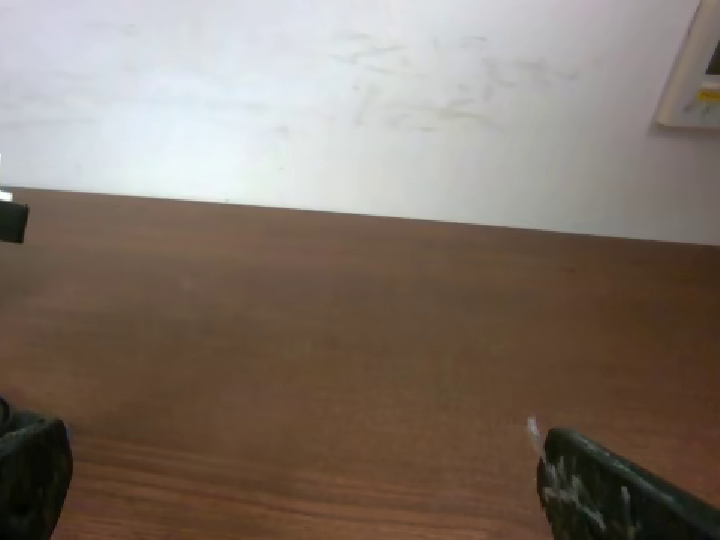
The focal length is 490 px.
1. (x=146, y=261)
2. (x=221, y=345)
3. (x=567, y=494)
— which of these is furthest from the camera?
(x=146, y=261)

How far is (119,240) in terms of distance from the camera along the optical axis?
1.641ft

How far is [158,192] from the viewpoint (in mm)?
604

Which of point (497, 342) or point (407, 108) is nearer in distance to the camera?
point (497, 342)

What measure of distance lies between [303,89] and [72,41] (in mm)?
267

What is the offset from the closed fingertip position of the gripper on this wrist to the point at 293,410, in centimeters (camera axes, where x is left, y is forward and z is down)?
(3.5, 23.1, 6.0)

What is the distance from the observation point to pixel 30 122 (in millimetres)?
556

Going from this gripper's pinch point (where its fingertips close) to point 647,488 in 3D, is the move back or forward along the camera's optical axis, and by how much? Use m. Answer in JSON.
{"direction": "back", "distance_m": 0.022}

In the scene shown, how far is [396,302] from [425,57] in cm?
27.5

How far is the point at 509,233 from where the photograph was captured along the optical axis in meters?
0.623

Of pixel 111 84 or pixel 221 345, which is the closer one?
pixel 221 345

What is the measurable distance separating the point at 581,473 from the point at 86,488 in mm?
268

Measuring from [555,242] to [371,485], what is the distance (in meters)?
0.432

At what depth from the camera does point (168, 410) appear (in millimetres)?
311

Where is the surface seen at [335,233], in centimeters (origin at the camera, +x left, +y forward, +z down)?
(3.0, 57.3, -4.3)

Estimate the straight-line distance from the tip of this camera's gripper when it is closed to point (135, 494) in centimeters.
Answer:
21.7

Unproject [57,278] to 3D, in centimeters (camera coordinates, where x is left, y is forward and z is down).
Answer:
(28.3, 42.7, 0.8)

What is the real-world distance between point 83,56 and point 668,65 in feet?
2.095

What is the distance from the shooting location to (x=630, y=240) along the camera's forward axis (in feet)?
2.089

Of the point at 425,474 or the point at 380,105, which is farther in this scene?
the point at 380,105

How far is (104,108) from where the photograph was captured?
0.551 metres

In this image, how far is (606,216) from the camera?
0.628 meters

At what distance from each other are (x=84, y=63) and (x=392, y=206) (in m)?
0.400

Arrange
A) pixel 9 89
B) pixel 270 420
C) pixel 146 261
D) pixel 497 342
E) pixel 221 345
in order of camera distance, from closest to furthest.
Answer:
1. pixel 270 420
2. pixel 221 345
3. pixel 497 342
4. pixel 146 261
5. pixel 9 89

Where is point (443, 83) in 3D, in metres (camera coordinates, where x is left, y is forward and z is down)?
(-0.091, 0.549, -0.207)

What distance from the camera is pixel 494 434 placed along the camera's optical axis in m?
0.331

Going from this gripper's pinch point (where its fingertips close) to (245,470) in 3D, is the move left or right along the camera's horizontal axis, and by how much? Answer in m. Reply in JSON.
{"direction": "left", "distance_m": 0.057}
